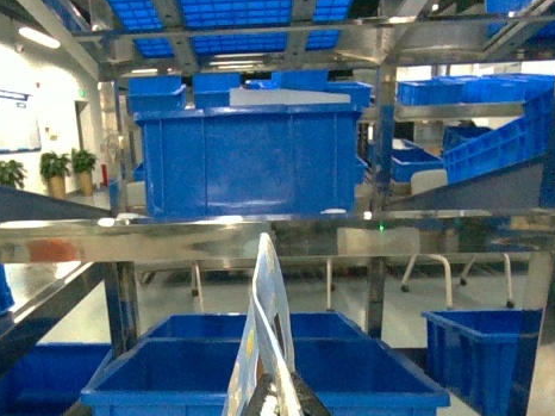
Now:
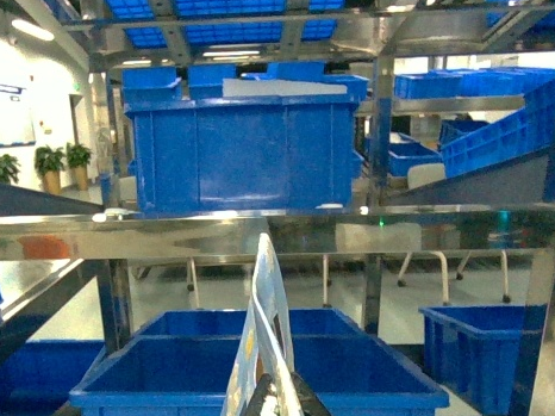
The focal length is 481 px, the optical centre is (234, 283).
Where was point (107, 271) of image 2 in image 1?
[115, 275]
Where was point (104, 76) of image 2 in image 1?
[113, 85]
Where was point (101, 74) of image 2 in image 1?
[110, 82]
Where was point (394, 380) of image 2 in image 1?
[396, 382]
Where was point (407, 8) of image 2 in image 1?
[409, 20]
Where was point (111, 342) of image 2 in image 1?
[118, 345]
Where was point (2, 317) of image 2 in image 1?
[14, 319]
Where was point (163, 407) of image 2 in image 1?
[172, 405]
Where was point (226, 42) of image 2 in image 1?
[232, 51]
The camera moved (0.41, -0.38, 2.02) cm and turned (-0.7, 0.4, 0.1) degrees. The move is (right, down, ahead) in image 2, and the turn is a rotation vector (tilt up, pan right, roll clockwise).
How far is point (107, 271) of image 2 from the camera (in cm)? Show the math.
Same point in image 1: (115, 275)
Lens distortion: small
With the camera's turn undone = (115, 275) rotated by (0.7, -0.4, -0.1) degrees = (111, 269)
Disparity in x = 111 − 107 = 4 px, too small to triangulate
Depth by eye ≈ 124.4 cm
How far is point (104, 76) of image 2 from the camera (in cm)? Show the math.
Same point in image 1: (113, 85)
Lens distortion: small
With the camera's turn undone = (113, 85) rotated by (0.7, -0.4, -0.1) degrees = (108, 78)
Disparity in x = 108 − 104 = 4 px, too small to triangulate
Depth by eye ≈ 109.1 cm
